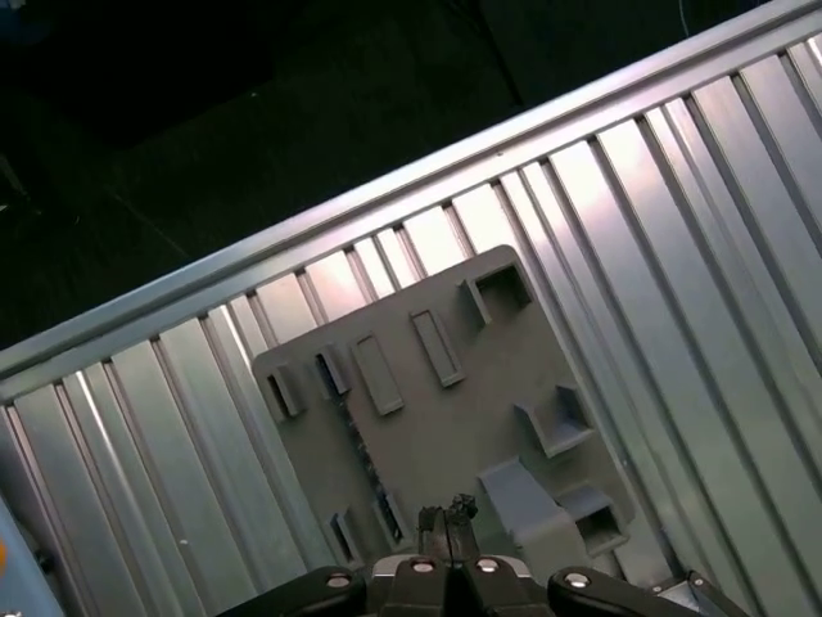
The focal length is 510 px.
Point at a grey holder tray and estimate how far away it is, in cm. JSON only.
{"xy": [432, 395], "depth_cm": 36.2}
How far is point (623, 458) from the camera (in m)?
0.364
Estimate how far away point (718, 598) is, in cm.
32.2
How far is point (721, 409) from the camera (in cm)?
36.3
